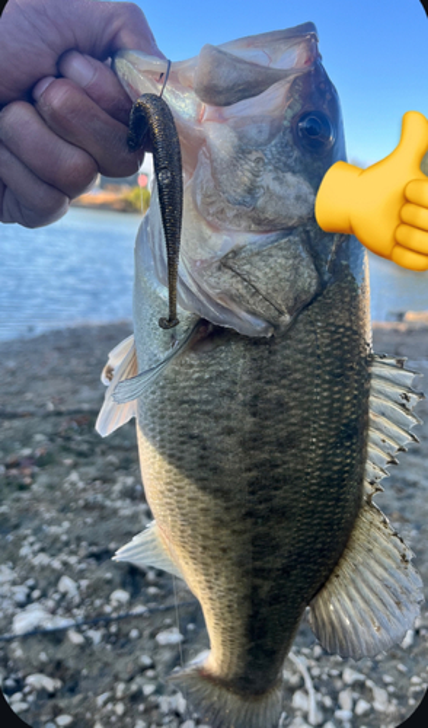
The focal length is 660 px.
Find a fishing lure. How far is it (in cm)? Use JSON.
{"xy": [166, 175], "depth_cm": 31.5}
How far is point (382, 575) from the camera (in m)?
0.417
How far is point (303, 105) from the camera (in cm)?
37.9
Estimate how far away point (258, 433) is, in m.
0.384
